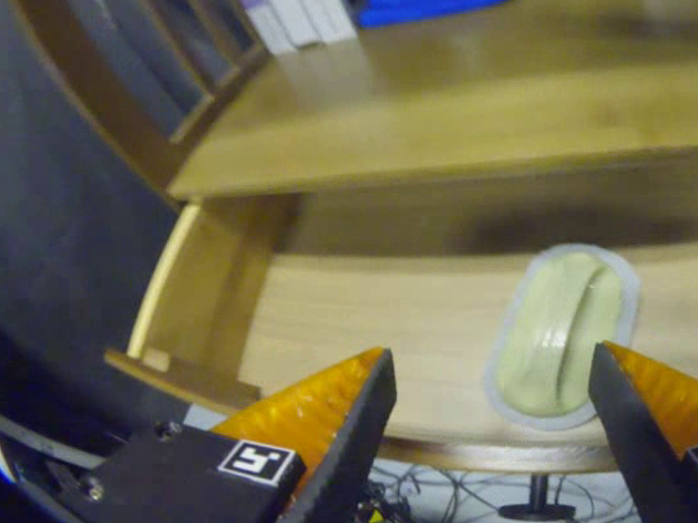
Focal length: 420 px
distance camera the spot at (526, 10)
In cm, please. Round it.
23 centimeters
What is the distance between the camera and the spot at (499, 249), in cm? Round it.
29 centimeters
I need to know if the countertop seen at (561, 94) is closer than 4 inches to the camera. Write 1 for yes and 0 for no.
0
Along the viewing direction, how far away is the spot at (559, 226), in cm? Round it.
27 centimeters
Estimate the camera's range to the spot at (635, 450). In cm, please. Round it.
8 centimeters
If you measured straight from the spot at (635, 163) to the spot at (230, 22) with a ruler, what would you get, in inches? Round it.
15 inches
